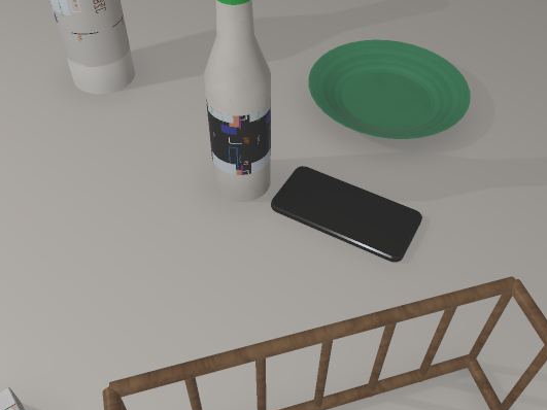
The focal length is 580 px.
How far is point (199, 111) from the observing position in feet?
2.299

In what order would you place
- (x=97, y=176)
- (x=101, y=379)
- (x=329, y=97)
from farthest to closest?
(x=329, y=97) → (x=97, y=176) → (x=101, y=379)

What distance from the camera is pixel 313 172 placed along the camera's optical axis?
2.041ft

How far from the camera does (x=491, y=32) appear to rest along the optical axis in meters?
0.826

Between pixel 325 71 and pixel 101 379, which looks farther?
pixel 325 71

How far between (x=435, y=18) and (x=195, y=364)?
0.688m

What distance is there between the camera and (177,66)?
0.762 m

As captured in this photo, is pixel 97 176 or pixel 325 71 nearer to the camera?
pixel 97 176

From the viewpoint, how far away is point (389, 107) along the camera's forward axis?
27.69 inches

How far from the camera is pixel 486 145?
66.5cm

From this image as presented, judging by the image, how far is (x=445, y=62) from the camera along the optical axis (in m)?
0.734

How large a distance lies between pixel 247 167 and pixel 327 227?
0.098m

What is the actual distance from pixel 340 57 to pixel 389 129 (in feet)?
0.447

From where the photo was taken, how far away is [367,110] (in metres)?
0.699

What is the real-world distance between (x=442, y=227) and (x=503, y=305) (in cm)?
18.2

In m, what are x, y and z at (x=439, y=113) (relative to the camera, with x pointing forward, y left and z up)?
(0.688, -0.199, 0.110)

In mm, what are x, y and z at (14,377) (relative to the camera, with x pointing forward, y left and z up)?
(476, 209, -140)
